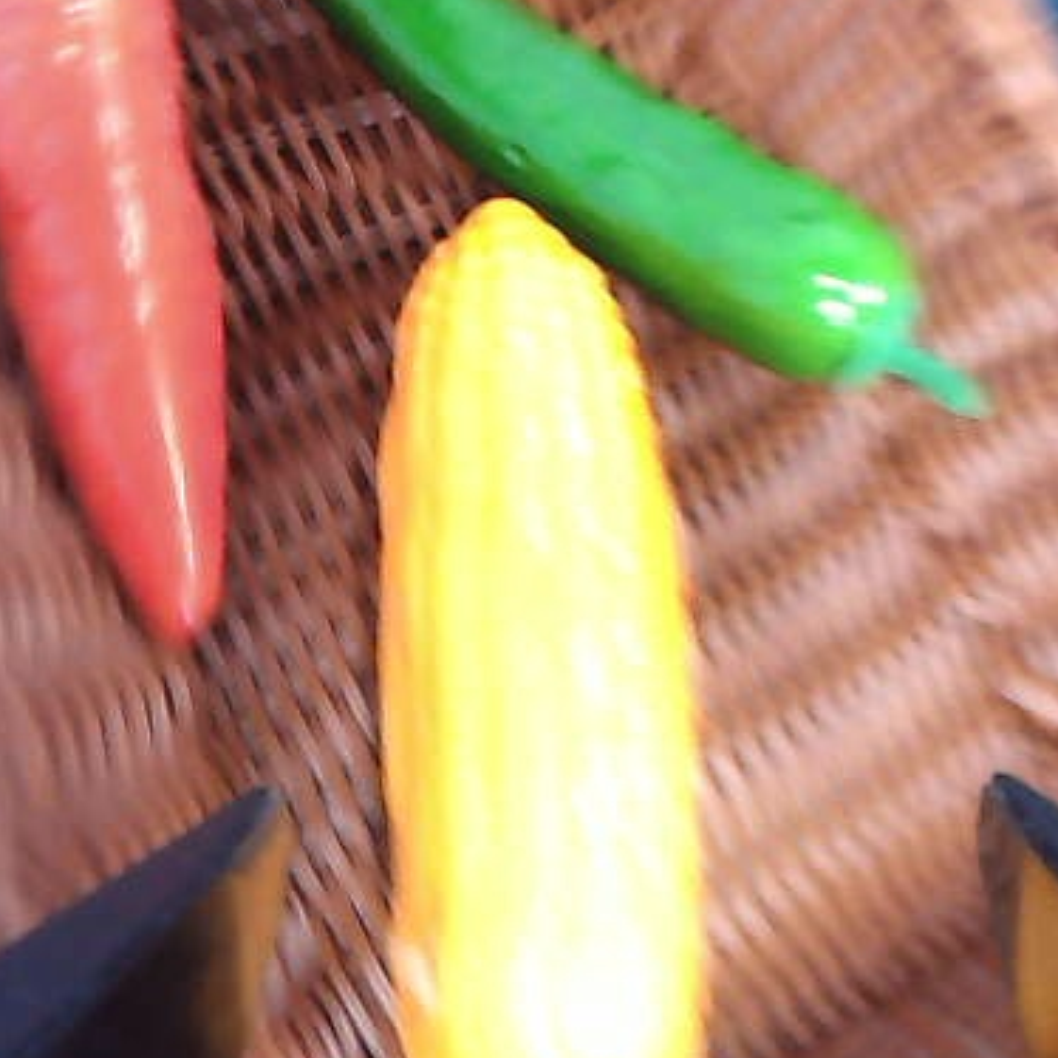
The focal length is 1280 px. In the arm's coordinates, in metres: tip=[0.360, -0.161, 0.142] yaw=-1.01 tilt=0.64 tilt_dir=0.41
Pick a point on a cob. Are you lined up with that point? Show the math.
Cob: at (618, 963)
Spot straight below the gripper: (603, 834)
Error right in the image ~ 0.002 m
Error up in the image ~ -0.016 m
Image right, in the arm's axes = (cos(yaw), sin(yaw)) = (cos(-1.01), sin(-1.01)) = (0.532, -0.847)
Image up, in the arm's axes = (-sin(yaw), cos(yaw)) = (0.847, 0.532)
Move = error right * image right + error up * image up = 0.002 * (0.532, -0.847) + (-0.016) * (0.847, 0.532) = (-0.012, -0.010) m
Target = tip + move = (0.360, -0.161) + (-0.012, -0.010) = (0.348, -0.171) m
Length of the move = sqrt((-0.012)**2 + (-0.010)**2) = 0.016 m
Lined up (within 0.02 m)? 0.016 < 0.02, so yes
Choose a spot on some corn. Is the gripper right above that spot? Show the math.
Corn: at (536, 708)
Spot straight below the gripper: (603, 834)
Error right in the image ~ -0.010 m
Error up in the image ~ 0.017 m
Image right, in the arm's axes = (cos(yaw), sin(yaw)) = (cos(-1.01), sin(-1.01)) = (0.532, -0.847)
Image up, in the arm's axes = (-sin(yaw), cos(yaw)) = (0.847, 0.532)
Move = error right * image right + error up * image up = -0.010 * (0.532, -0.847) + 0.017 * (0.847, 0.532) = (0.009, 0.018) m
Target = tip + move = (0.360, -0.161) + (0.009, 0.018) = (0.369, -0.143) m
Length of the move = sqrt(0.009**2 + 0.018**2) = 0.02012 m
Lined up (within 0.02 m)? 0.02012 >= 0.02, so no
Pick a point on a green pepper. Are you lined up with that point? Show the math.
Green pepper: at (592, 142)
Spot straight below the gripper: (603, 834)
Error right in the image ~ 0.000 m
Error up in the image ~ 0.118 m
Image right, in the arm's axes = (cos(yaw), sin(yaw)) = (cos(-1.01), sin(-1.01)) = (0.532, -0.847)
Image up, in the arm's axes = (-sin(yaw), cos(yaw)) = (0.847, 0.532)
Move = error right * image right + error up * image up = 0.000 * (0.532, -0.847) + 0.118 * (0.847, 0.532) = (0.100, 0.063) m
Target = tip + move = (0.360, -0.161) + (0.100, 0.063) = (0.460, -0.098) m
Length of the move = sqrt(0.100**2 + 0.063**2) = 0.118 m
Lined up (within 0.02 m)? 0.118 >= 0.02, so no
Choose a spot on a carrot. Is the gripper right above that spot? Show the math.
Carrot: at (94, 224)
Spot straight below the gripper: (603, 834)
Error right in the image ~ -0.078 m
Error up in the image ~ 0.092 m
Image right, in the arm's axes = (cos(yaw), sin(yaw)) = (cos(-1.01), sin(-1.01)) = (0.532, -0.847)
Image up, in the arm's axes = (-sin(yaw), cos(yaw)) = (0.847, 0.532)
Move = error right * image right + error up * image up = -0.078 * (0.532, -0.847) + 0.092 * (0.847, 0.532) = (0.036, 0.115) m
Target = tip + move = (0.360, -0.161) + (0.036, 0.115) = (0.396, -0.046) m
Length of the move = sqrt(0.036**2 + 0.115**2) = 0.121 m
Lined up (within 0.02 m)? 0.121 >= 0.02, so no
